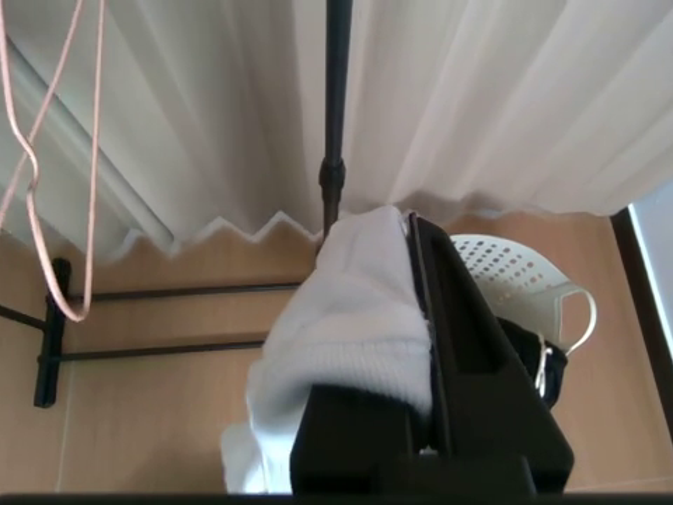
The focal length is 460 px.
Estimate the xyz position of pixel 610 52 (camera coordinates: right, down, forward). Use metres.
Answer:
(0.475, -0.347, 0.754)

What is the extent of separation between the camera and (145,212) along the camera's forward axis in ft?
3.75

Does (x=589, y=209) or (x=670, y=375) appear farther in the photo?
(x=589, y=209)

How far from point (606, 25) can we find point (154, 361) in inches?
50.80

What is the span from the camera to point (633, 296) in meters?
1.41

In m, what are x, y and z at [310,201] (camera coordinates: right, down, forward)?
(-0.065, -0.133, 1.203)

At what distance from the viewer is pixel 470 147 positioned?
1035 millimetres

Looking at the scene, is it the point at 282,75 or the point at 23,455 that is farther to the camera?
the point at 23,455

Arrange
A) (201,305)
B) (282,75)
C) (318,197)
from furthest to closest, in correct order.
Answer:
1. (201,305)
2. (318,197)
3. (282,75)

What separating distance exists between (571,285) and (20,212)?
4.394 ft

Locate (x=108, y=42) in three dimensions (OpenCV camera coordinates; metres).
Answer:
(-0.347, -0.321, 0.718)

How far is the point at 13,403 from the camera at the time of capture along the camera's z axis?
124.5 centimetres

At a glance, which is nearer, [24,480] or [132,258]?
[24,480]

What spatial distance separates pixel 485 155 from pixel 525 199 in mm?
389

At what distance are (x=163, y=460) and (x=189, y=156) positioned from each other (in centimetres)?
78.2

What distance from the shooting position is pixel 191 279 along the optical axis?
1.38 meters

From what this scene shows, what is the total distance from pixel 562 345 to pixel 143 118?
1.00 meters

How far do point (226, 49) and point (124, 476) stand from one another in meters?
1.06

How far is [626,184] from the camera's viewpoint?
1.28 meters

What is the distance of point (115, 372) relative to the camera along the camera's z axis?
1.28m

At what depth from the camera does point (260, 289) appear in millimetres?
1369

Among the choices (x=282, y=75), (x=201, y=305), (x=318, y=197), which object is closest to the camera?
(x=282, y=75)

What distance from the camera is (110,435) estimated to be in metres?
1.22
